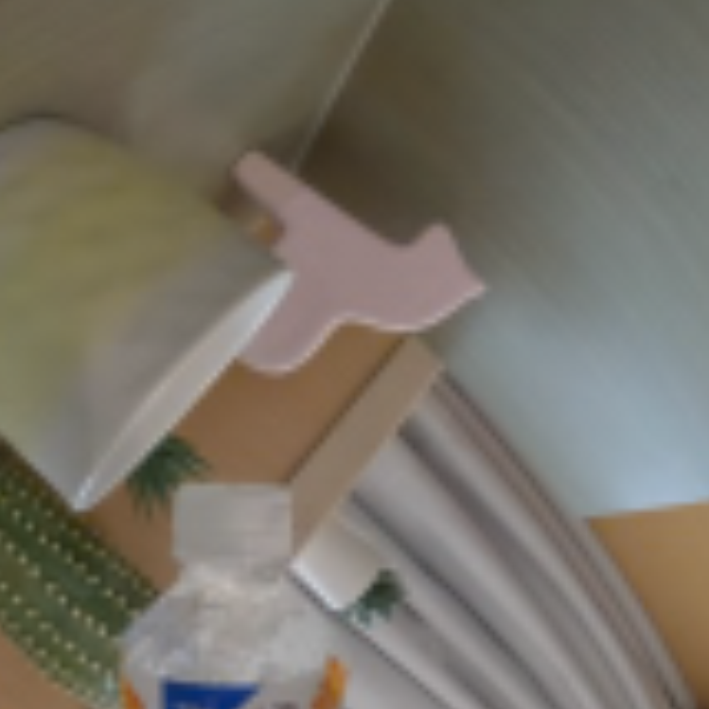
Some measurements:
(1) What is the distance between the camera and pixel (x=553, y=612)?
1) 158 cm
2) 112 cm
3) 79 cm
4) 223 cm
Solution: 3
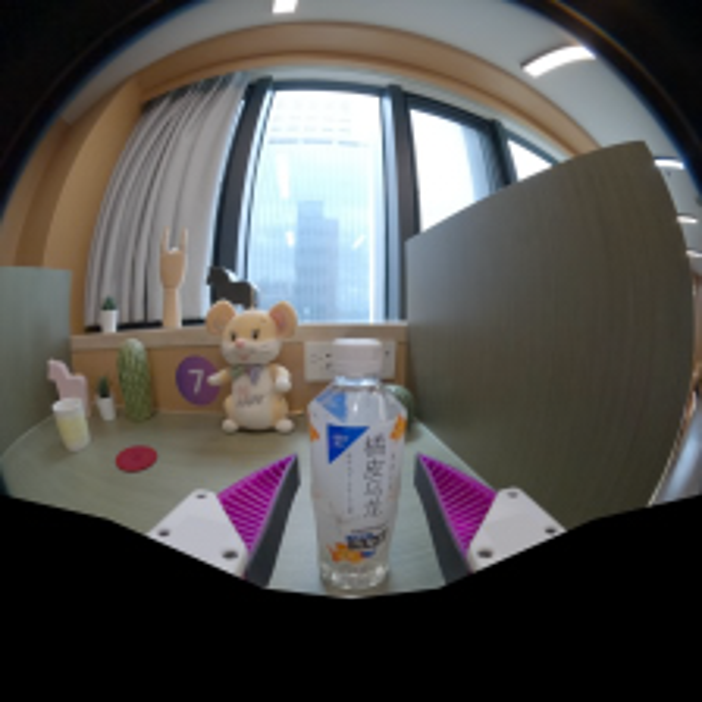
(2) What is the distance between the camera and pixel (x=308, y=515)?
1) 13 cm
2) 28 cm
3) 130 cm
4) 60 cm
Solution: 2
